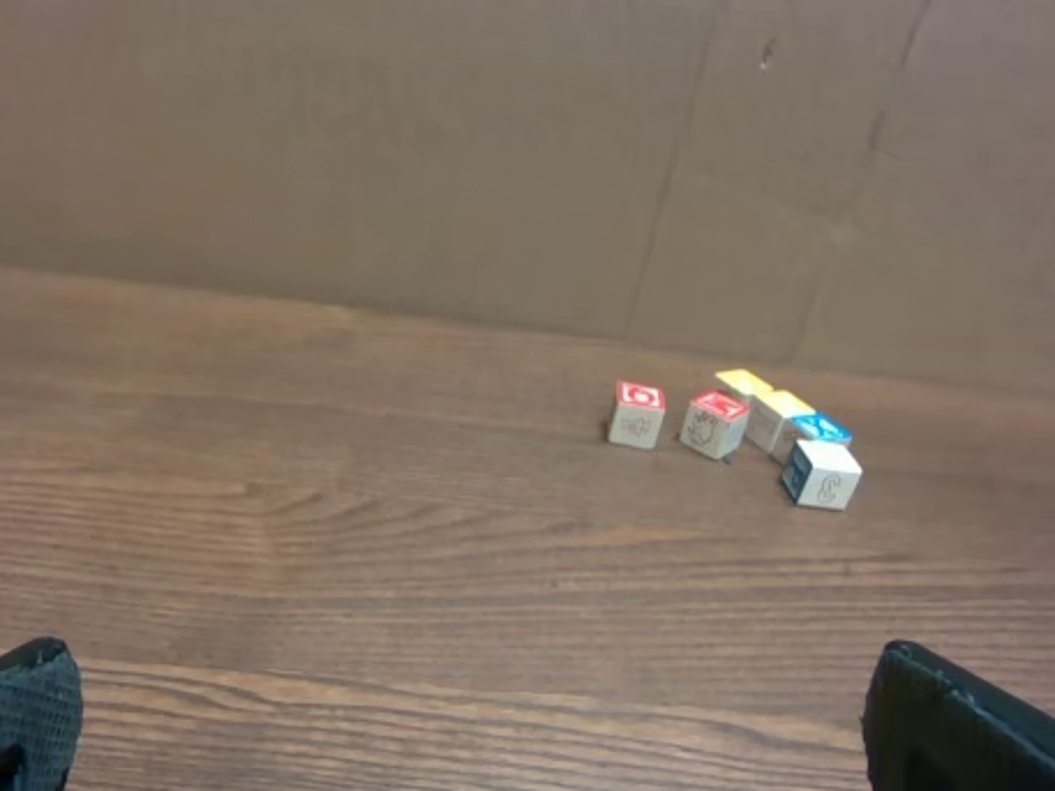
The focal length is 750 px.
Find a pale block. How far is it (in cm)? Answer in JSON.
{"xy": [636, 425], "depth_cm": 47.6}
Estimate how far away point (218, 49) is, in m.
0.527
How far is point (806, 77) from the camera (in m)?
0.530
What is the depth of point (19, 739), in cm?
7.6
